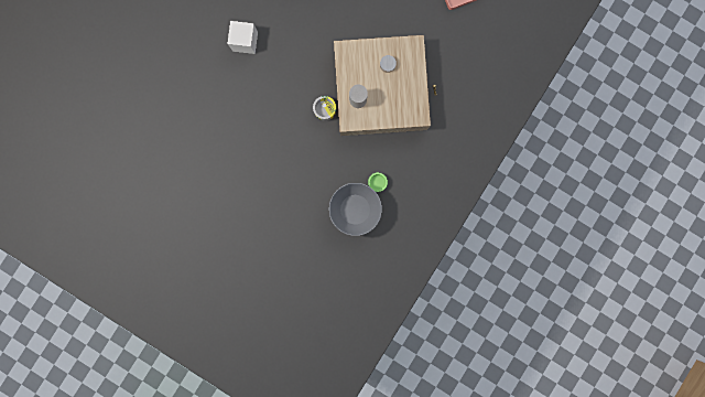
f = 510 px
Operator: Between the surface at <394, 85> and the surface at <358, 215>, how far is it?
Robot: 24.1 cm.
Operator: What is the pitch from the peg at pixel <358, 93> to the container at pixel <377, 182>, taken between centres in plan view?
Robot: 14.7 cm.
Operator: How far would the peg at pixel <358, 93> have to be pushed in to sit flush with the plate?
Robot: 4.5 cm.
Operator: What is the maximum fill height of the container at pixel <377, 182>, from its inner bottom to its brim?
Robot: 1.2 cm.
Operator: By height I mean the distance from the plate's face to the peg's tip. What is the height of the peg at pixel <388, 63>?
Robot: 1.1 cm.
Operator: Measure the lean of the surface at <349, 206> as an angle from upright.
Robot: 90 deg.
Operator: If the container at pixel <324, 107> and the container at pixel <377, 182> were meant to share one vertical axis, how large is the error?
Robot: 16.5 cm.
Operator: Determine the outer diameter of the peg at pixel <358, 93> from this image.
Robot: 3.1 cm.
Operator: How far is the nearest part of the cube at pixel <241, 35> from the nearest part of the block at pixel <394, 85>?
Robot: 14.5 cm.
